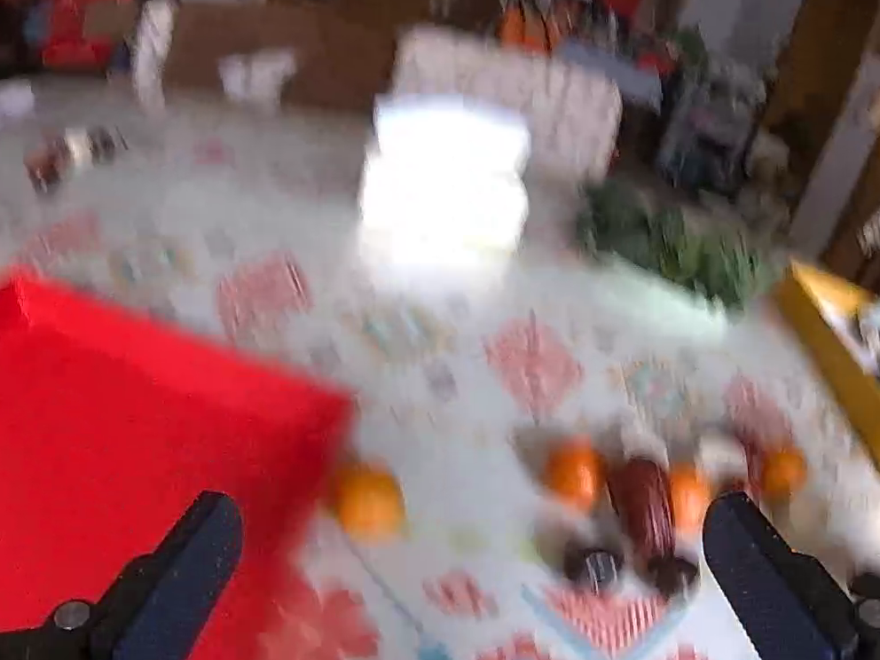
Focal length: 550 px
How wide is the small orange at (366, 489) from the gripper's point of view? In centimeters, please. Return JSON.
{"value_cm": 2.9}
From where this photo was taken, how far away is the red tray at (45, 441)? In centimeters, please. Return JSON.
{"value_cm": 19.6}
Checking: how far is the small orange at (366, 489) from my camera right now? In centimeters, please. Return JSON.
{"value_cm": 20.9}
